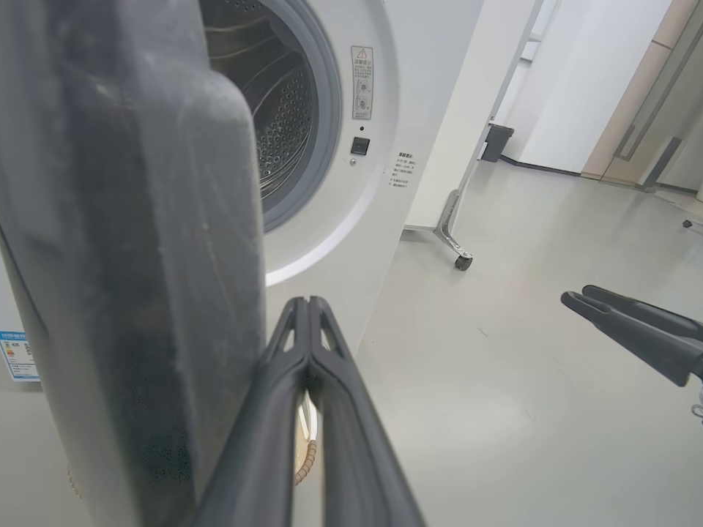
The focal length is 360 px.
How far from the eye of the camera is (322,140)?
42.6 centimetres

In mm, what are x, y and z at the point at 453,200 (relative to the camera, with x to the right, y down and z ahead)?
(362, -226, 1345)

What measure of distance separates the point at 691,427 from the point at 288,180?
107.1cm

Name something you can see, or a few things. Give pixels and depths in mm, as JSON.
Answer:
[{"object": "blue energy sticker", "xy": [15, 354], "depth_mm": 447}]

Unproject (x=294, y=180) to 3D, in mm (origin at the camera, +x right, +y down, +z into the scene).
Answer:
(-73, -105, 454)

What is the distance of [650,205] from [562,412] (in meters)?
2.99

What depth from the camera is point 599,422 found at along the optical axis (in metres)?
0.82

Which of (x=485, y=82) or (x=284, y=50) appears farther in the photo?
(x=485, y=82)

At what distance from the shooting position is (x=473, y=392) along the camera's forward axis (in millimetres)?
800

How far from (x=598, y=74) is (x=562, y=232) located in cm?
194.0

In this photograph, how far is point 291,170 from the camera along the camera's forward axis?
45.6 centimetres

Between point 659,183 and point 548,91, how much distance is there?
62.29 inches

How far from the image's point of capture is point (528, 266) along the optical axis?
1453 millimetres

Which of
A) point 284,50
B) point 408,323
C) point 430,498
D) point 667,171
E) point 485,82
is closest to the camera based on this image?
point 284,50

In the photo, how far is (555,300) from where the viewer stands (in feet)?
4.12

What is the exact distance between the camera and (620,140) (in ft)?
10.94

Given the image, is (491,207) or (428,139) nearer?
(428,139)

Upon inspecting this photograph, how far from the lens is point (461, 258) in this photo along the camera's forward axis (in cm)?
127.1
